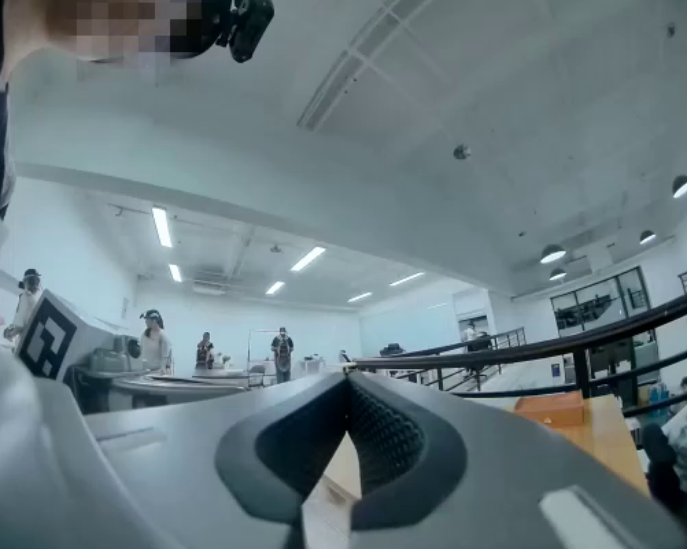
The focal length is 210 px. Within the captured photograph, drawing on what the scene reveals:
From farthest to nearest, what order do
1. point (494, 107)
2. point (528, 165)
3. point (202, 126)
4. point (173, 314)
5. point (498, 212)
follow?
1. point (173, 314)
2. point (498, 212)
3. point (528, 165)
4. point (494, 107)
5. point (202, 126)

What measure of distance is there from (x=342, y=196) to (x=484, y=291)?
4.511m

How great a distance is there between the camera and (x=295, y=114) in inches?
79.05

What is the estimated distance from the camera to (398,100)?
1.901 metres

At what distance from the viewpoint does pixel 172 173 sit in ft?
4.009

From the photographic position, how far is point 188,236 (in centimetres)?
376.0

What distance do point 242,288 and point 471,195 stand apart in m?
6.094

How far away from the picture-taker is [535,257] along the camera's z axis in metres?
4.378

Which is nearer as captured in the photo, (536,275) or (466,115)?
(466,115)

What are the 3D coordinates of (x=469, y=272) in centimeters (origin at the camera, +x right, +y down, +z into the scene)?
(236.9, -3.4, 351.1)

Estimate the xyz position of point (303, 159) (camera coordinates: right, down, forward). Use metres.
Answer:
(-0.427, -1.207, 2.005)

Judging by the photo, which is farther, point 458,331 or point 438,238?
point 458,331

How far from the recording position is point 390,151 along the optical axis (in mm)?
2547

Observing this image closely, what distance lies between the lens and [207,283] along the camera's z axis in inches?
205.72

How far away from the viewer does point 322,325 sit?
639.4 cm

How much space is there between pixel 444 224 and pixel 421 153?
1341mm

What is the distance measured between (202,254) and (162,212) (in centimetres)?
222.6

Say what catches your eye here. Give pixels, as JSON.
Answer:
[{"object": "box", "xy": [553, 408]}]
